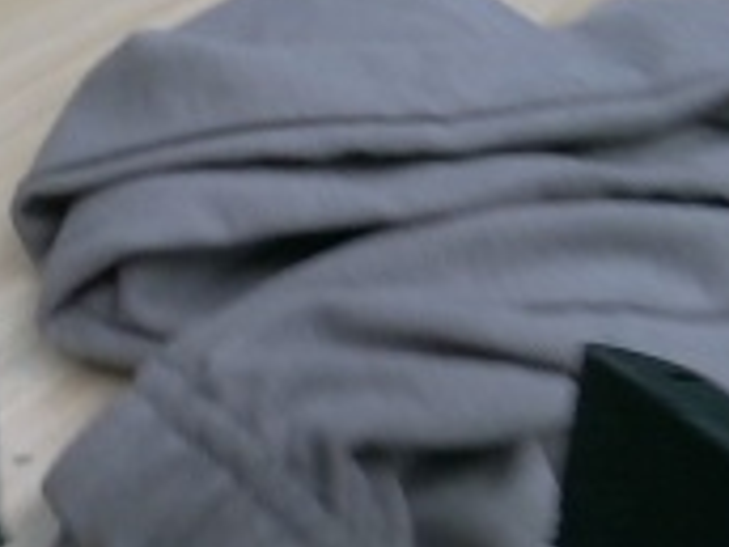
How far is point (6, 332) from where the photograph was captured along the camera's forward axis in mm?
184

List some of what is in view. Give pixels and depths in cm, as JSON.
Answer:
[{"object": "crumpled grey fleece garment", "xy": [578, 260], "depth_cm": 20.2}]

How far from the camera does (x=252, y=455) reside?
13.7 centimetres

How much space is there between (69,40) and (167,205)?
0.102 m

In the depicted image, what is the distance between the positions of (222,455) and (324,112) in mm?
86

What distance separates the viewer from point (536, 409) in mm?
170

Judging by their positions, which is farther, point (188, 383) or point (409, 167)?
point (409, 167)

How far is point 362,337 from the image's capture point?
0.173 m

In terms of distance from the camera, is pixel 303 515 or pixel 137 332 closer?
pixel 303 515

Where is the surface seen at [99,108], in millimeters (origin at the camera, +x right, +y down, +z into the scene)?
(-58, -36, 199)

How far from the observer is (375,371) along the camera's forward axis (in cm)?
16.8

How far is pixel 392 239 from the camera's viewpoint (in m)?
0.189

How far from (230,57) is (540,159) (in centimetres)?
7.0

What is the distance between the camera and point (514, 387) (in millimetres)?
172

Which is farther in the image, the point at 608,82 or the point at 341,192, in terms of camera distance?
the point at 608,82

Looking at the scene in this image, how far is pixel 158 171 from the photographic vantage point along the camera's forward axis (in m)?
0.188

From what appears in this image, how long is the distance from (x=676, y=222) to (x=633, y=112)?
1.10 inches

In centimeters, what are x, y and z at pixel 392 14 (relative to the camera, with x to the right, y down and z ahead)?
(0.6, -6.5, 24.4)
